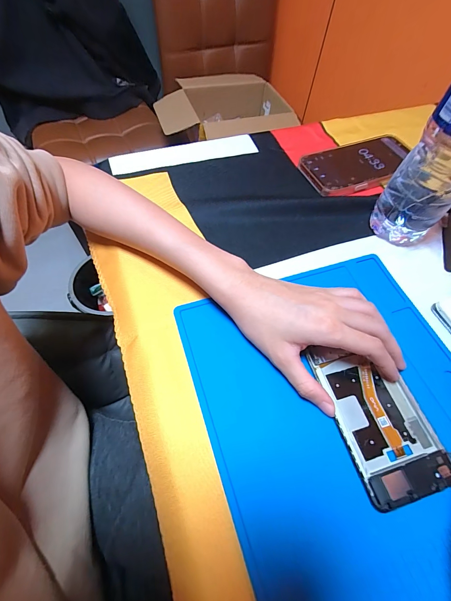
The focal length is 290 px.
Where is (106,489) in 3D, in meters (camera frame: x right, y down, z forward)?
(-0.136, 0.215, 0.328)

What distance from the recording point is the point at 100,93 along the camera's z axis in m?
0.996

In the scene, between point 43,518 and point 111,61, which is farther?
point 111,61

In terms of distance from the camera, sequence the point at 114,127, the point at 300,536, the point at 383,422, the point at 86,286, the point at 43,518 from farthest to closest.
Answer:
the point at 114,127 → the point at 86,286 → the point at 43,518 → the point at 383,422 → the point at 300,536

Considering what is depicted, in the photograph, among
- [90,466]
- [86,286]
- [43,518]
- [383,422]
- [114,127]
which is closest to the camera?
[383,422]

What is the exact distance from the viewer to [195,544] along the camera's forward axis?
0.189 metres

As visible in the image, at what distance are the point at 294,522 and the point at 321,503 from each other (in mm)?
24

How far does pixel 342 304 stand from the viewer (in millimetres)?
238

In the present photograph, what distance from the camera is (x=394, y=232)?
1.070 feet

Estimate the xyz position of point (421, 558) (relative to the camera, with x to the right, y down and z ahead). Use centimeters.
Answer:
(12.8, 16.8, 18.8)

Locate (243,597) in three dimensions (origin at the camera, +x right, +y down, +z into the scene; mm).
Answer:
(11, 180, 174)

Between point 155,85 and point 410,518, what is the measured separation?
1439 millimetres

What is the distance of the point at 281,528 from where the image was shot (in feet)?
0.636

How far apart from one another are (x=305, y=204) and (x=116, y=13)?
1.104 meters

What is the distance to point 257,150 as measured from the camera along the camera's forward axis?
0.416 m

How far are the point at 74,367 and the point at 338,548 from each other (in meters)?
0.420

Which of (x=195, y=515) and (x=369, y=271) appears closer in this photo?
(x=195, y=515)

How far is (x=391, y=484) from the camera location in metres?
0.200

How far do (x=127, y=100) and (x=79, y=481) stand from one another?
1.176 meters

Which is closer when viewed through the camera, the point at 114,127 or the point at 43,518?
the point at 43,518

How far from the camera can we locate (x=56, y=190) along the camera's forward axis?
11.25 inches

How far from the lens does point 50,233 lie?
4.057ft

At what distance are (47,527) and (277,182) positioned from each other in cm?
46.5
